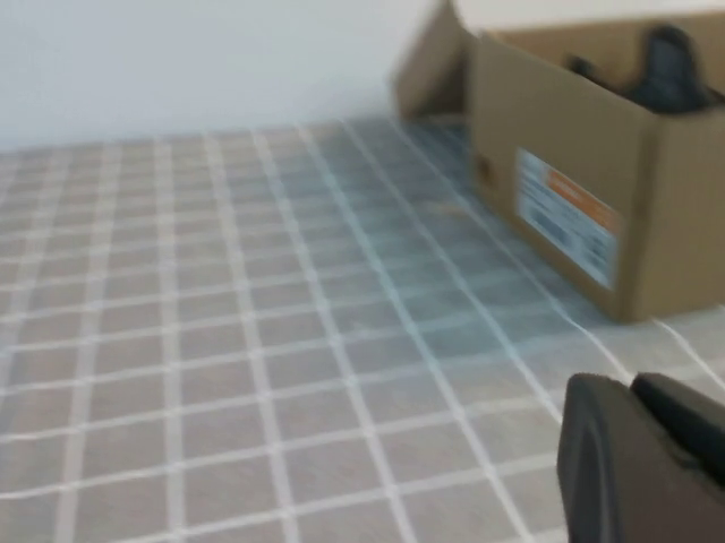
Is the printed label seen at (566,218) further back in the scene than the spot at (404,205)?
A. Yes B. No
B
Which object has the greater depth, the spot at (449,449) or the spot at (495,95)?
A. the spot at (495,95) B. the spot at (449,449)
A
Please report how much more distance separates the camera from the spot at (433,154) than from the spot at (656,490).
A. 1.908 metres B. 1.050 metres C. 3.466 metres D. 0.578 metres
D
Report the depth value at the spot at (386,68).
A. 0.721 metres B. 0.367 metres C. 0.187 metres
A
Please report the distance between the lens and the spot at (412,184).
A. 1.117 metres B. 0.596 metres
B
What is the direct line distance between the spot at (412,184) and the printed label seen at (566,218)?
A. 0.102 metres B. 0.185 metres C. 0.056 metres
B
